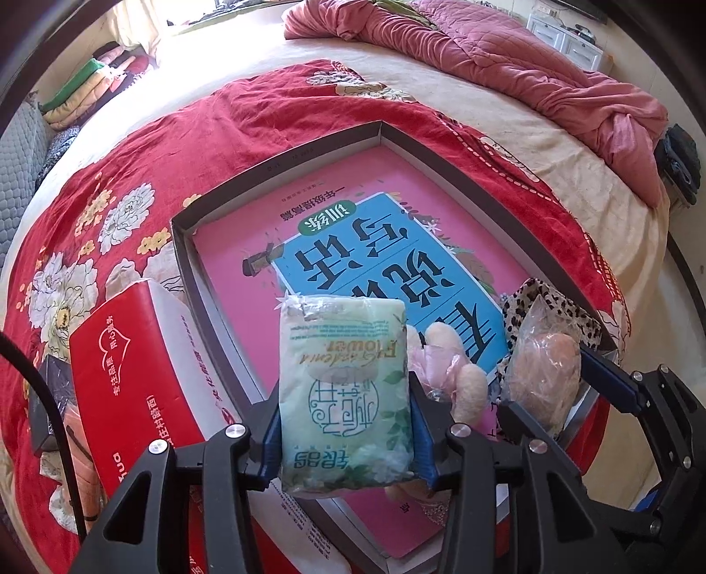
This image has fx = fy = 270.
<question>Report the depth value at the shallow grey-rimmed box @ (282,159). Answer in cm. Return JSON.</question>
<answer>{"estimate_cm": 21.2}</answer>
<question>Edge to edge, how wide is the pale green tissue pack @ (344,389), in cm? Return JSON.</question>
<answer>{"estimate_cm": 4.7}</answer>
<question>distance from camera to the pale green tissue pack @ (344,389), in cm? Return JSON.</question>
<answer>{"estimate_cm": 9.1}</answer>
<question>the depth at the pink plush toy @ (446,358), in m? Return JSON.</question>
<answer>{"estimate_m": 0.135}</answer>
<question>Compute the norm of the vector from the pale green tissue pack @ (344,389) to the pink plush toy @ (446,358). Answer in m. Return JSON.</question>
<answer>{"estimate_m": 0.068}</answer>
